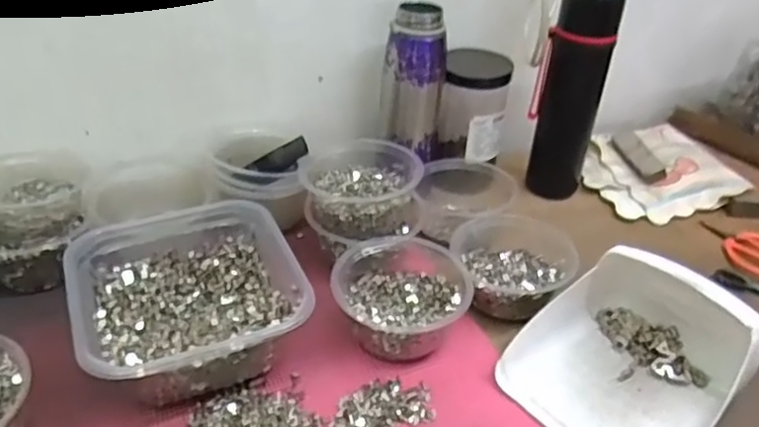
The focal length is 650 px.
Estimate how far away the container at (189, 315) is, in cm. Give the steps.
Edges: (71, 338), (311, 283)
Real size ≈ 20.6 cm
Apparent size = √((311 − 71)² + (338 − 283)²) = 246 px
Distance from the camera = focal length × real size / apparent size = 650 × 20.6 / 246 = 54.4 cm
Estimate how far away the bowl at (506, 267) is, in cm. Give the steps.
Edges: (450, 250), (577, 250)
Real size ≈ 12.4 cm
Apparent size = 577 − 450 = 127 px
Distance from the camera = focal length × real size / apparent size = 650 × 12.4 / 127 = 63.5 cm
